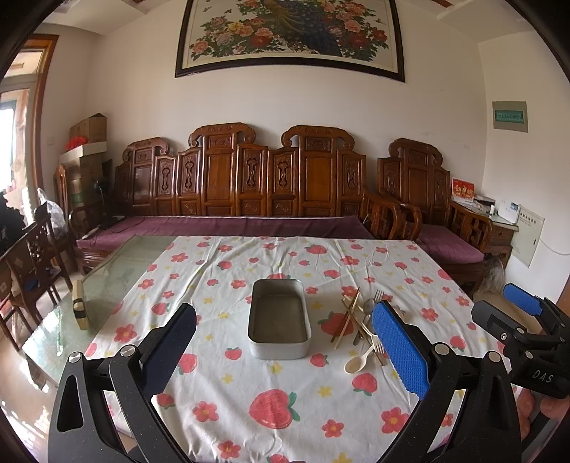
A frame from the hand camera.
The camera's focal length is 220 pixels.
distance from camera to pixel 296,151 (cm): 143
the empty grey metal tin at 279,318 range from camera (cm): 49
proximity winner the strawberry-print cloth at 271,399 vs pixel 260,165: strawberry-print cloth at 271,399
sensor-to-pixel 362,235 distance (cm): 122
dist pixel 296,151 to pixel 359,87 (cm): 73
